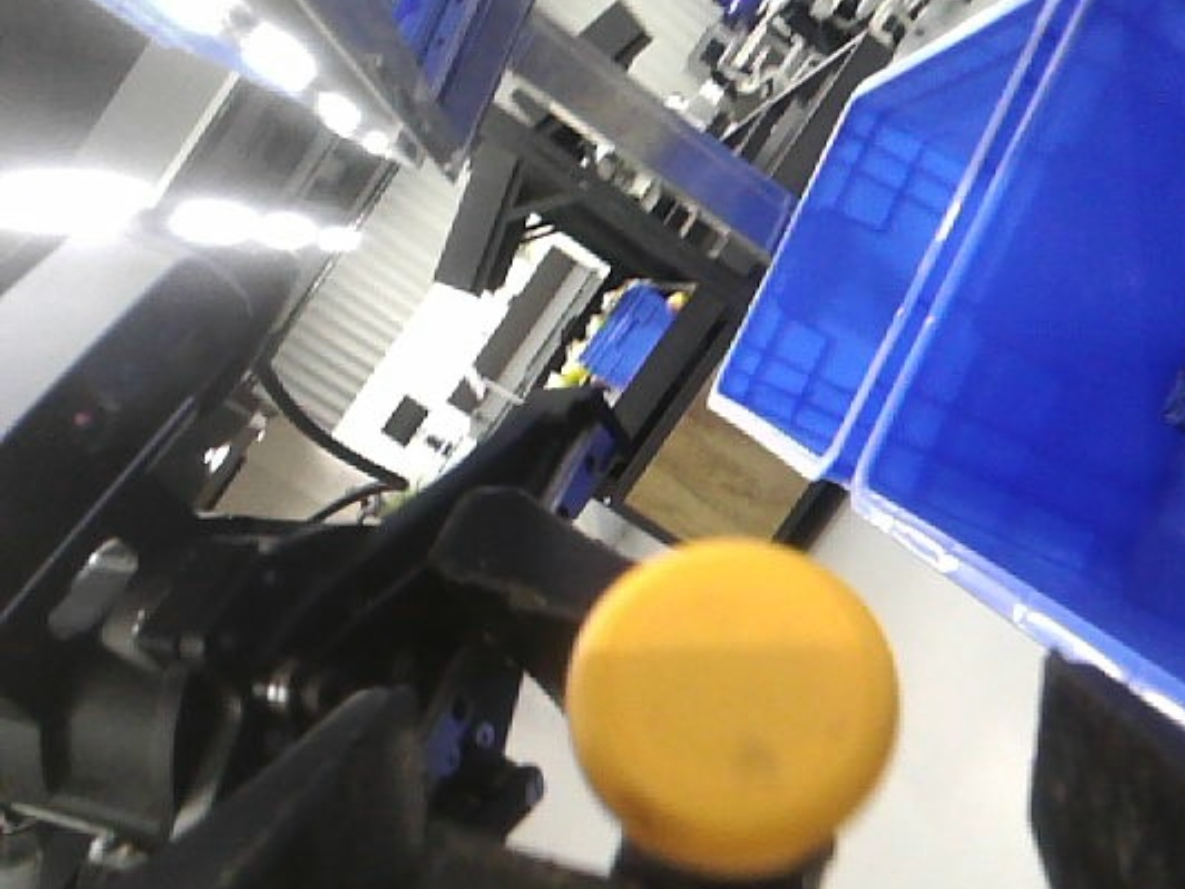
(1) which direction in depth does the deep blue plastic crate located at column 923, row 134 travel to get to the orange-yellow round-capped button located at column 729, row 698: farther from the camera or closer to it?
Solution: closer
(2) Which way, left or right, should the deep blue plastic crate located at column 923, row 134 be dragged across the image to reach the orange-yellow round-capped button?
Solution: left
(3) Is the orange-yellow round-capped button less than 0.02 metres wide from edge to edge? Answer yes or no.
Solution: no
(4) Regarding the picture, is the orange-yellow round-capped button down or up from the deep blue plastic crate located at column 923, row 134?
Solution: down
